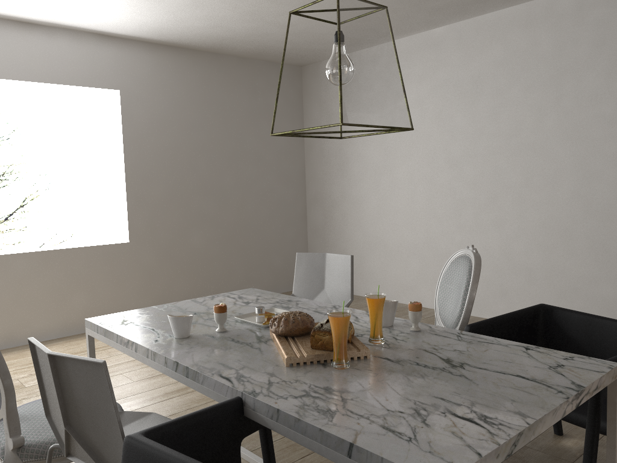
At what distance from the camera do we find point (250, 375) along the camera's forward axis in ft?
4.96

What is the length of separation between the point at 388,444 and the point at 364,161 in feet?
13.8

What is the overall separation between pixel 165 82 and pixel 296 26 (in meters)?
1.27

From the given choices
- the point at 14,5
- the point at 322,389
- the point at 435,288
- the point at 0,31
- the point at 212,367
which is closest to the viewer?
the point at 322,389

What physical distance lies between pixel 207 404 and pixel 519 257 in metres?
2.57

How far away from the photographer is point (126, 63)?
4431mm

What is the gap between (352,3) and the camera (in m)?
1.47

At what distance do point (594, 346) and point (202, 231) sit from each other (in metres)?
3.64

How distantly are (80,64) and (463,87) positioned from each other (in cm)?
303

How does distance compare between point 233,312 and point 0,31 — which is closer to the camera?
point 233,312

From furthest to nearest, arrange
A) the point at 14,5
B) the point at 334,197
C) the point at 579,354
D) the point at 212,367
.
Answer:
the point at 334,197, the point at 14,5, the point at 579,354, the point at 212,367

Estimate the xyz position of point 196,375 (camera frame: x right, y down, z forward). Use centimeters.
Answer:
(-33, 42, 157)

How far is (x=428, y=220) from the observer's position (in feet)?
15.2

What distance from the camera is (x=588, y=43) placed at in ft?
11.7

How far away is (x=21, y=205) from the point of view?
432cm

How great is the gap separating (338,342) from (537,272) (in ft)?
9.54

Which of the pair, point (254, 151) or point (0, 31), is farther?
point (254, 151)

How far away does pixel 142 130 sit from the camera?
4.54m

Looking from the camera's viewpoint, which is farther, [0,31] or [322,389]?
[0,31]

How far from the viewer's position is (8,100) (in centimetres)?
423

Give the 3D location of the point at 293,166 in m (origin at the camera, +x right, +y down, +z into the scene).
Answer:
(-0.16, -0.69, 5.67)

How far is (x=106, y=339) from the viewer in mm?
2090

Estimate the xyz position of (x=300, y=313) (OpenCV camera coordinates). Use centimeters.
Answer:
(-3, 28, 182)
